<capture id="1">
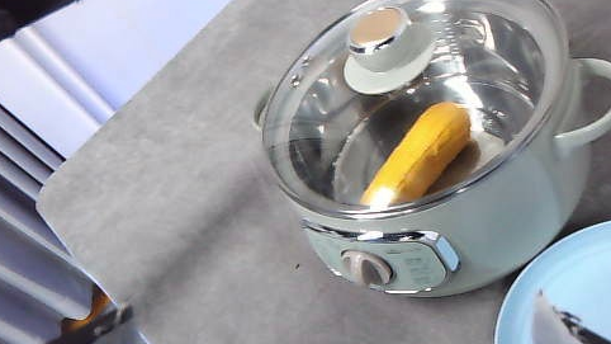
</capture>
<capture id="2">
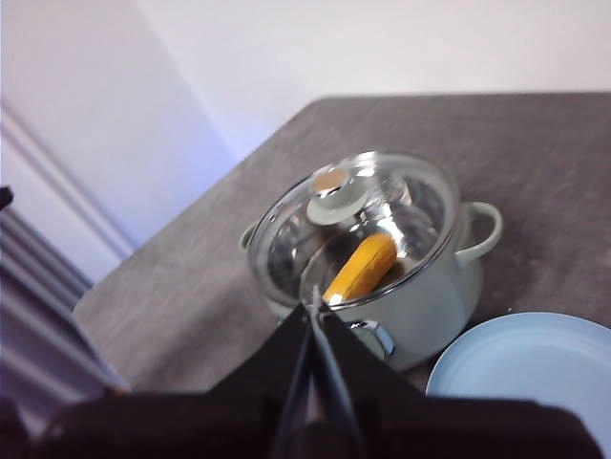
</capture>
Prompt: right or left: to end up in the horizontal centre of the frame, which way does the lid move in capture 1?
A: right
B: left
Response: B

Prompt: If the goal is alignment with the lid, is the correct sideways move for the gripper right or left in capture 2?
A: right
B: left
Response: A

